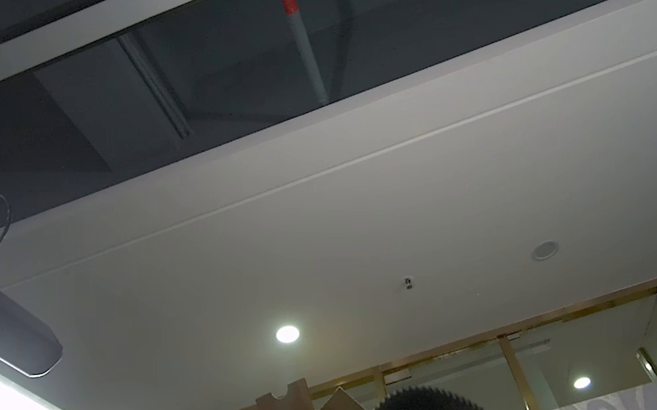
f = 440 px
<question>Which is at less depth: the spot at pixel (136, 360) or the spot at pixel (138, 134)?</question>
<answer>The spot at pixel (138, 134).</answer>
<question>Depth to the spot at pixel (272, 331), please. Answer in cm.</question>
<answer>233 centimetres.</answer>
<question>What depth does the camera see the spot at pixel (265, 283) at in cm?</question>
<answer>208 centimetres.</answer>
